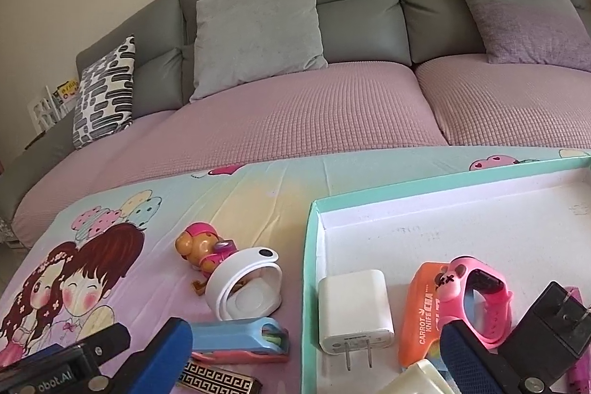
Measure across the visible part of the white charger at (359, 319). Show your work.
Physical span ≈ 4.0 cm
Opposite edges: (319, 326), (391, 315)
Span in pixels = sqrt((391 - 319)^2 + (326 - 315)^2) = 73 px
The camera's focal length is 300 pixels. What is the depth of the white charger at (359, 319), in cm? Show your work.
Depth = focal length * physical span / span in pixels = 300 * 4.0 / 73 = 16.4 cm
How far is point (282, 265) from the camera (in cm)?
23.8
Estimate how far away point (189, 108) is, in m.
0.717
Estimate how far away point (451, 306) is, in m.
0.127
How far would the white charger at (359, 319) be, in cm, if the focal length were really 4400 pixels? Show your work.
Depth = focal length * physical span / span in pixels = 4400 * 4.0 / 73 = 241.1 cm
